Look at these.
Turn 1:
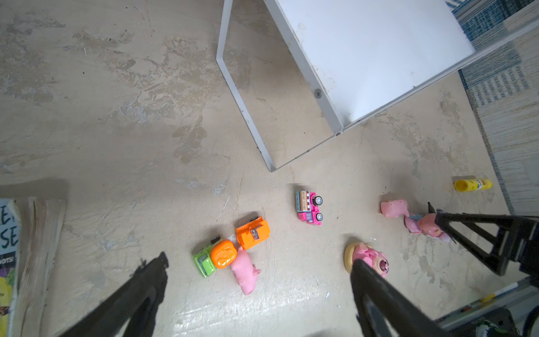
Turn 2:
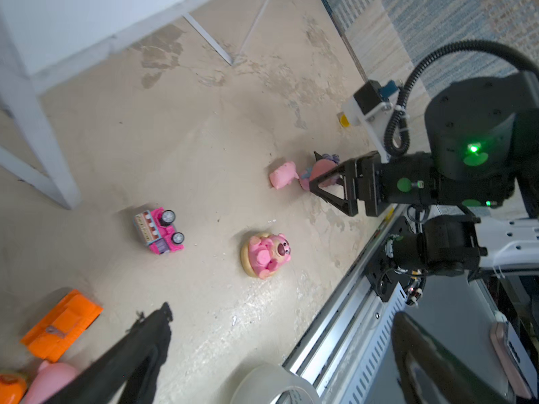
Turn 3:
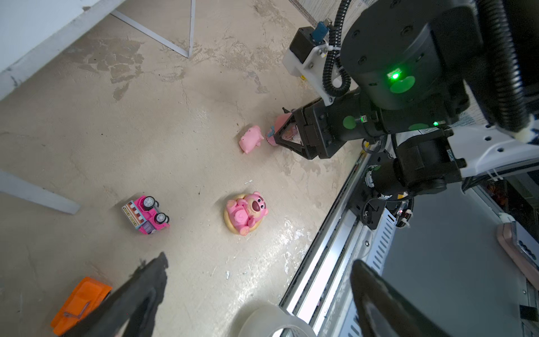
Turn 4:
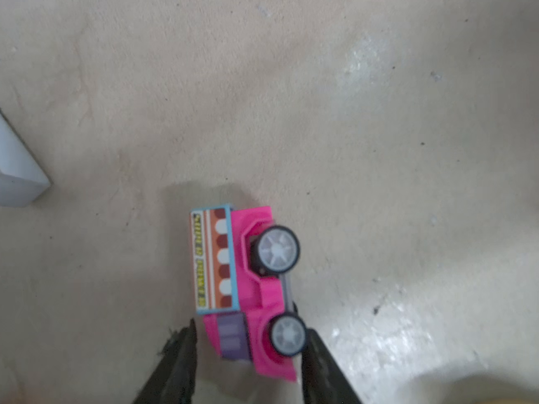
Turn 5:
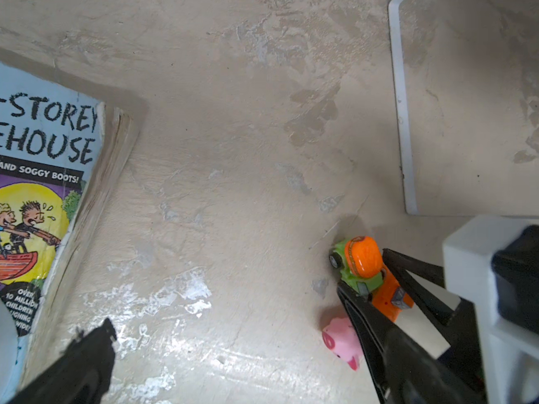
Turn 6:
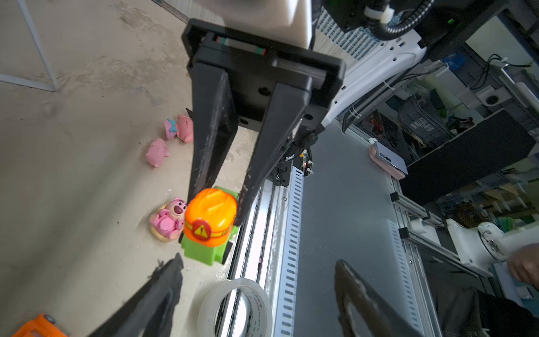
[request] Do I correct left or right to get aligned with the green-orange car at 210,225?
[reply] Left.
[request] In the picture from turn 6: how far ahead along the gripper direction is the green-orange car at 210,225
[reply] ~9 millimetres.
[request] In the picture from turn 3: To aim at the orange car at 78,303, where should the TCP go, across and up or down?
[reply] 166 millimetres to the left; 102 millimetres down.
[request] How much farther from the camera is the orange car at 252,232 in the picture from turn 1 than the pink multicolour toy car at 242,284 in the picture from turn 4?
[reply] 165 millimetres.
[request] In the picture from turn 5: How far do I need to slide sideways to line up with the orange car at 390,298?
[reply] 124 millimetres to the right.
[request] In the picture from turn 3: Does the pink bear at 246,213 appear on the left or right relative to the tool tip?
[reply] Left.
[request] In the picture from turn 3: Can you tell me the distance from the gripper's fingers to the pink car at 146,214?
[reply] ~186 millimetres.
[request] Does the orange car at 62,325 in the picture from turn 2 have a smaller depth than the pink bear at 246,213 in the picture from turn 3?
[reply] Yes.
